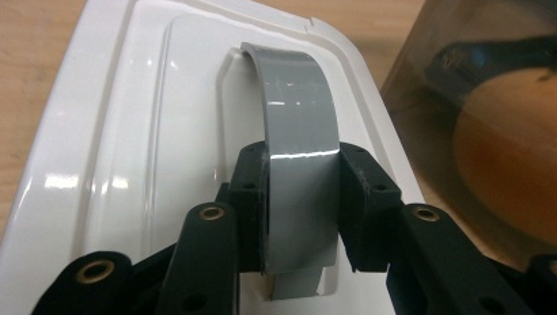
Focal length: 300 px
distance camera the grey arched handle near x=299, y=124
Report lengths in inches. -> 3.7 inches
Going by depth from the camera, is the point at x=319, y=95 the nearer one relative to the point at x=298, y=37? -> Yes
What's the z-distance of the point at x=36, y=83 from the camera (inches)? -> 7.9 inches
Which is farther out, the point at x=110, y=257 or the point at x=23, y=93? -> The point at x=23, y=93
